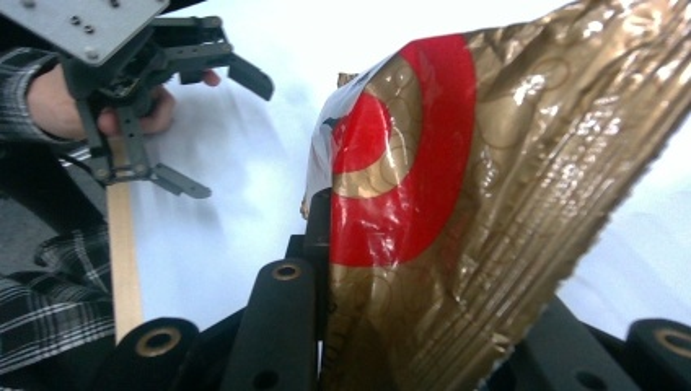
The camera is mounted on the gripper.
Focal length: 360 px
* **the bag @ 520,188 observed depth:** 55 mm.
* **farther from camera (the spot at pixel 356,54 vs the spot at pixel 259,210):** The spot at pixel 356,54.
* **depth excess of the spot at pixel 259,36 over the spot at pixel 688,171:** 137 mm.
